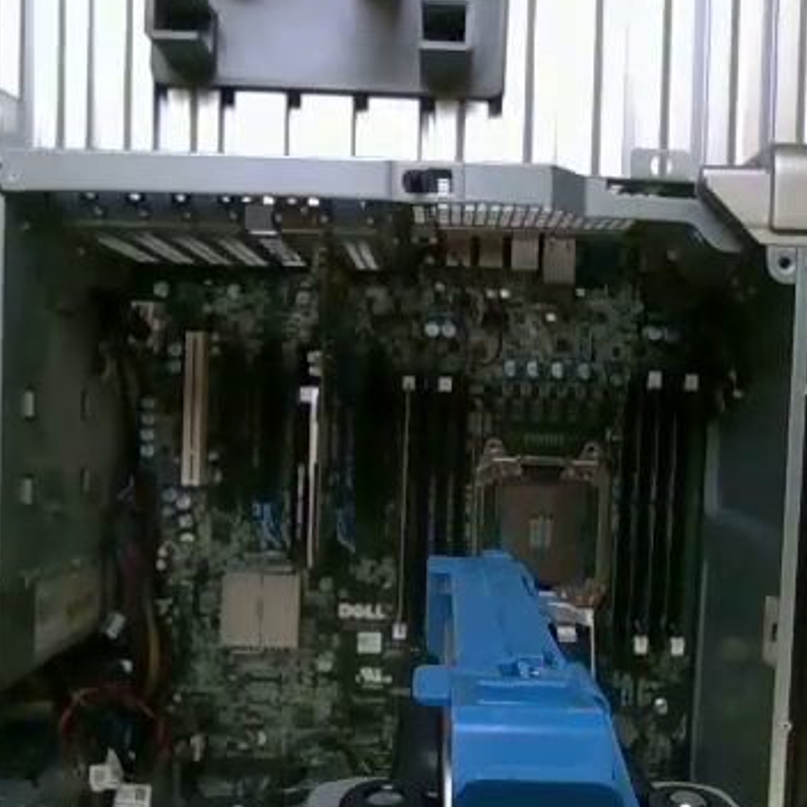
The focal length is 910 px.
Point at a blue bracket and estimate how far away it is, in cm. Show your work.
Location: (537, 764)
Edges: (449, 784), (620, 752)
Size in pixels = sqrt((620 - 449)^2 + (784 - 752)^2) = 174 px
Physical size: about 2.2 cm
Distance from the camera = focal length * physical size / size in pixels = 910 * 2.2 / 174 = 11.5 cm
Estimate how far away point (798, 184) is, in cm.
36.2
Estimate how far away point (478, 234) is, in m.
0.49
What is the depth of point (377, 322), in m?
0.52
